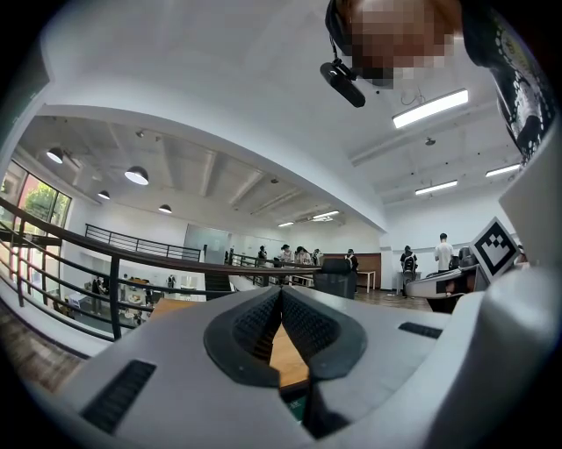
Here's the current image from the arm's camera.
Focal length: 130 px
farther from camera: point 327,274 than point 394,189? Return JSON.
Answer:
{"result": false}
Please report the distance between the lens and point 282,231. Answer in metres. Roughly is fine. Return JSON.
Answer:
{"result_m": 6.4}
Guess how far point 377,205 is from the lens. Answer in metres. Roughly is fine. Return JSON.
Answer:
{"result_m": 3.8}
What's the camera's distance to point 333,146, in metres? Roughly is fine. Return JSON.
Answer:
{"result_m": 2.6}
So is point 385,282 further from the camera than 2 m, would you say? Return JSON.
Answer:
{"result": true}
Give the depth of point 285,194 relative to the camera. Answer in metres. Roughly is fine. Return JSON.
Answer:
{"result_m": 5.1}
Straight-line distance, point 282,231 to point 333,146, in metres? Roughly is fine. Return JSON.
Answer:
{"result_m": 4.5}
